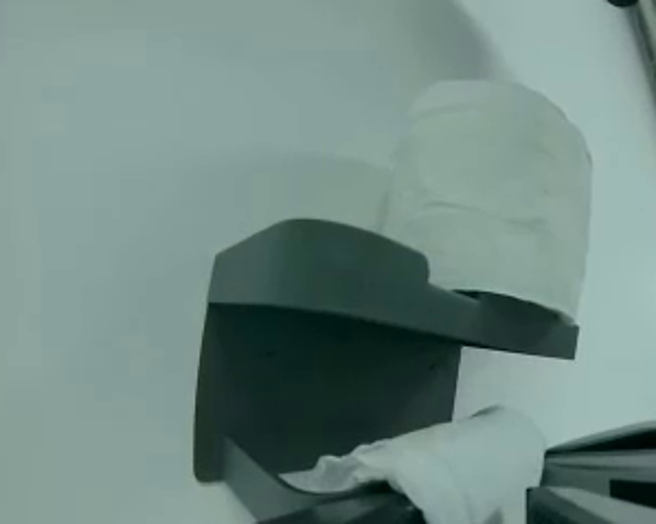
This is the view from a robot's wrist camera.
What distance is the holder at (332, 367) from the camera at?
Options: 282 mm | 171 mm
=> 171 mm
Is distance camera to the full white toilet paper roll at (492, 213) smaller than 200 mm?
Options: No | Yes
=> Yes
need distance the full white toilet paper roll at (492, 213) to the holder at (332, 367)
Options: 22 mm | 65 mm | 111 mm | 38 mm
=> 111 mm
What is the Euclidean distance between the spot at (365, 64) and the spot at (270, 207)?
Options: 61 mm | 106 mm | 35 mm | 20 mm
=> 106 mm
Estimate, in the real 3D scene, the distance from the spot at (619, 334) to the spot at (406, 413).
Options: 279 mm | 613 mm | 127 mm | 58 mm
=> 613 mm
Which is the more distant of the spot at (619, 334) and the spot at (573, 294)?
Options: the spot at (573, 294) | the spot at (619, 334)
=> the spot at (619, 334)
